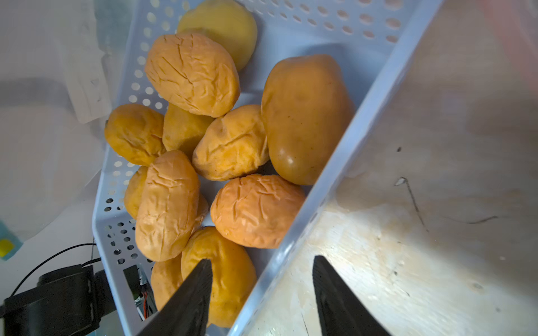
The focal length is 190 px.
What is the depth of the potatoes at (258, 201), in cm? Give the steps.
Actual size ≈ 5.8 cm
Edges: (236, 243), (273, 175)
Size in pixels = √((273 − 236)² + (243 − 175)²) = 77 px
Depth = focal length × actual size ÷ size in pixels = 190 × 5.8 ÷ 77 = 14.3 cm
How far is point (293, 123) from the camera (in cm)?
12.0
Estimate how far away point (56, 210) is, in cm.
47.8
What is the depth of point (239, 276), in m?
0.16
